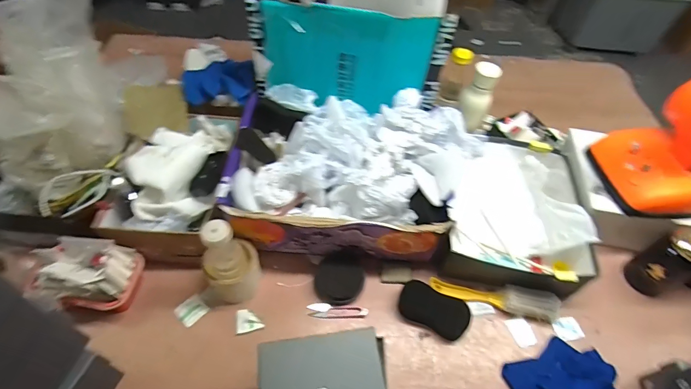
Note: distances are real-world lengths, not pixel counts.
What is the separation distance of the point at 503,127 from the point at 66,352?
0.914 m

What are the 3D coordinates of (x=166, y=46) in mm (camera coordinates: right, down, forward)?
(-557, -460, 1179)

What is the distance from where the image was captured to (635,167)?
2.292 ft

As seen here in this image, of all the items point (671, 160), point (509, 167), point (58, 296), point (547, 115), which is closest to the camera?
point (58, 296)

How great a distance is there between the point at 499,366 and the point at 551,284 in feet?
0.570

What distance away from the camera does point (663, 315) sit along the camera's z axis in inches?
27.31

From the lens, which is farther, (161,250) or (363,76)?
(363,76)

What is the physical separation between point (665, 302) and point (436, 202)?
1.598ft

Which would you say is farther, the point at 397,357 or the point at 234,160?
the point at 234,160

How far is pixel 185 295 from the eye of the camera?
68.0 centimetres

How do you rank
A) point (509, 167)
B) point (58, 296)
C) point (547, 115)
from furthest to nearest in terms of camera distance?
point (547, 115)
point (509, 167)
point (58, 296)

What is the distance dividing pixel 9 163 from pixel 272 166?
465 millimetres

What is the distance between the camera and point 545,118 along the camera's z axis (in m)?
1.154

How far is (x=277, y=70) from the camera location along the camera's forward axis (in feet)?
2.479

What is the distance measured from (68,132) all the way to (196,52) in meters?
0.382

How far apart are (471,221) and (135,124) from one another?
2.343ft

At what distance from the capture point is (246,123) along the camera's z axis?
0.764 m

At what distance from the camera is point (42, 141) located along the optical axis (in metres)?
0.606

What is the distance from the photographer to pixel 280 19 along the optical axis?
2.200 ft

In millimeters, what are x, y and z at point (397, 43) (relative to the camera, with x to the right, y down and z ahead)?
(96, -276, 692)

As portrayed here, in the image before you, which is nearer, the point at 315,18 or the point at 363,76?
the point at 315,18

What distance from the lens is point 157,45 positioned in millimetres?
1170

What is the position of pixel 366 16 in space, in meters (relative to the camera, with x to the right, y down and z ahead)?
(0.037, -0.308, 0.656)
